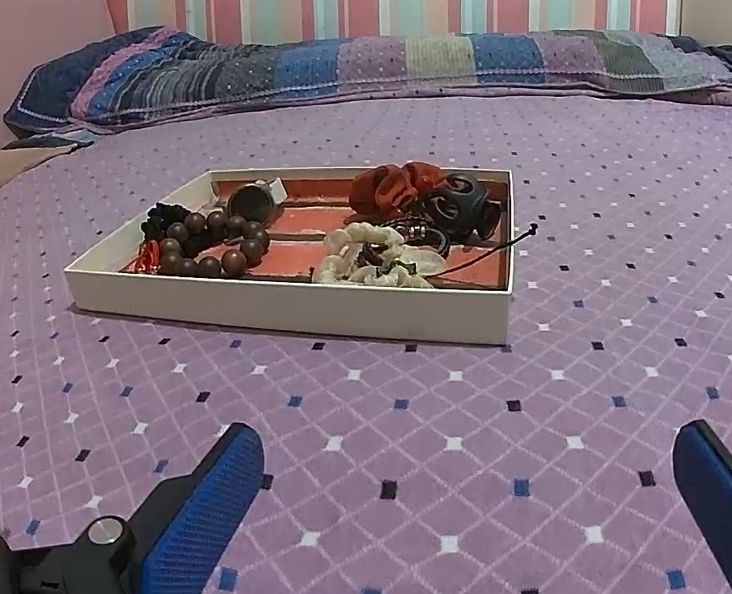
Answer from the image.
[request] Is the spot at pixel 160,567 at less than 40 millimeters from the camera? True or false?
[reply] false
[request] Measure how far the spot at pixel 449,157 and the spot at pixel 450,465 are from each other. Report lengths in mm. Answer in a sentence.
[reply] They're about 485 millimeters apart.
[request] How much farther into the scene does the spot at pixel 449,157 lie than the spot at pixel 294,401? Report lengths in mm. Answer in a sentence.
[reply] The spot at pixel 449,157 is farther by 364 millimeters.
